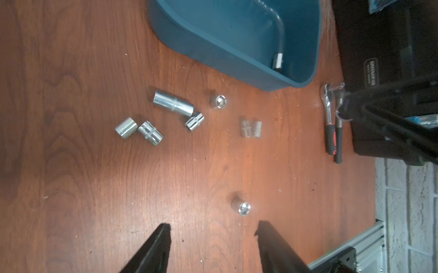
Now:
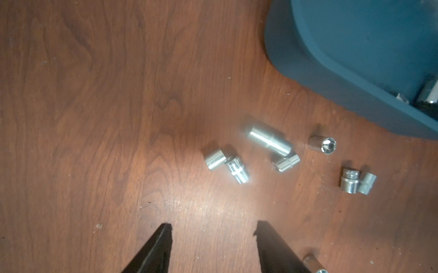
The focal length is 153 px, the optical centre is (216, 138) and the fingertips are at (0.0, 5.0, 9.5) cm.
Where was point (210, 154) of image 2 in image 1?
[121, 123]
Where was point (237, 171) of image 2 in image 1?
[150, 132]
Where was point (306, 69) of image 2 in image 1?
[184, 39]
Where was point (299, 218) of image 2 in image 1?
[219, 169]
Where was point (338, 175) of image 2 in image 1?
[238, 127]
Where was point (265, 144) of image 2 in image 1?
[170, 108]
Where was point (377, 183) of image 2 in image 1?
[265, 128]
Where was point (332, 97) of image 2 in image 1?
[214, 64]
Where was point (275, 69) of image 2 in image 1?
[167, 48]
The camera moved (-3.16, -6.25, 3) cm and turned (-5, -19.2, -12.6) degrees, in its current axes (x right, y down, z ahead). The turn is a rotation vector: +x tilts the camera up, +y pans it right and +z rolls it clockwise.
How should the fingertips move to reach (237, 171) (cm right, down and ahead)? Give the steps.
Same point in image 1: (150, 132)
Lens distortion: small
With the camera's turn undone = (150, 132) rotated by (5, 19.2, 12.6) degrees = (208, 112)
Disparity in y = 112 − 171 = -59 px
Pixels from centre = 112 − 138 = -26 px
Depth = (focal length × move down − pixels from centre × move ahead) ÷ disparity = (153 × (-6.25) − (-26) × 3) ÷ (-59) = (-956.25 − (-78)) ÷ (-59) = -878.25 ÷ (-59) = 14.9 cm
Right of the camera ≈ 2.0 cm
Down from the camera ≈ 3.0 cm
Offset = (right, down, depth) − fingertips = (2.0, 3.0, 14.9) − (0.0, 5.0, 9.5) = (2.0, -2.0, 5.4) cm
Is that point where the fingertips would close? no
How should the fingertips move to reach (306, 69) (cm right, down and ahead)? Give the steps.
Same point in image 1: (184, 39)
Lens distortion: small, but non-square pixels can throw off triangulation
Depth ≈ 11.6 cm
Right of the camera ≈ 6.9 cm
Down from the camera ≈ -4.9 cm
Offset = (right, down, depth) − fingertips = (6.9, -4.9, 11.6) − (0.0, 5.0, 9.5) = (6.9, -9.9, 2.1) cm
Is that point where the fingertips would close? no
